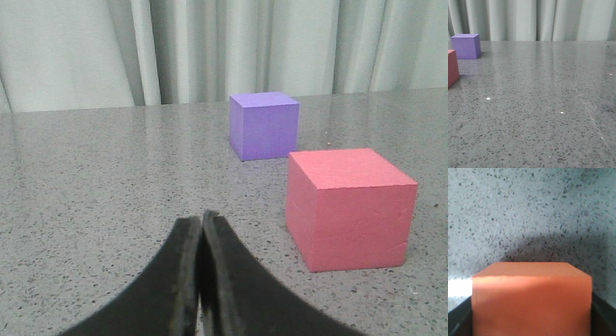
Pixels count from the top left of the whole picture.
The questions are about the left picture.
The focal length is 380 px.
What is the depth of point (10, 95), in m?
0.620
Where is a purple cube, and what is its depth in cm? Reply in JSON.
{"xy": [263, 124], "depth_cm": 39.8}
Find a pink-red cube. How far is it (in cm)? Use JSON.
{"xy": [348, 208], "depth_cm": 22.6}
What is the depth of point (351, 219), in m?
0.229
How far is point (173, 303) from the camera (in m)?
0.069
